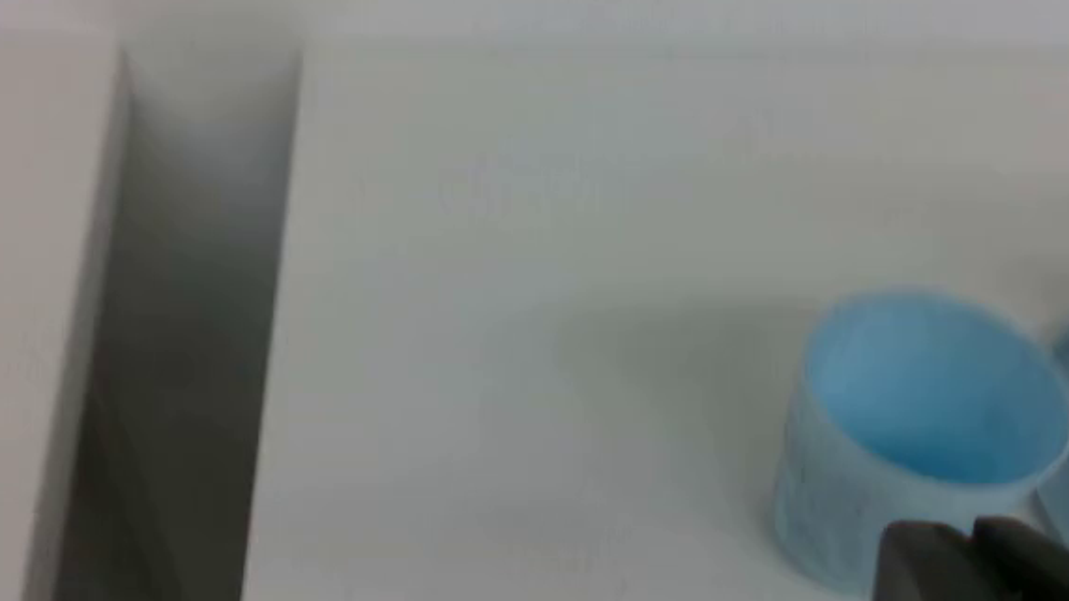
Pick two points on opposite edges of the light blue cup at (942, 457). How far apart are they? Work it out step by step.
True span ≈ 7.4 cm
Edge pixels: (787, 414), (1039, 484)
Span in the image = √((1039 − 787)² + (484 − 414)²) = 262 px
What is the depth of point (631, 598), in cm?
38.8
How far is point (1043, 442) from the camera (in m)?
0.335
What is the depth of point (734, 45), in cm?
60.9
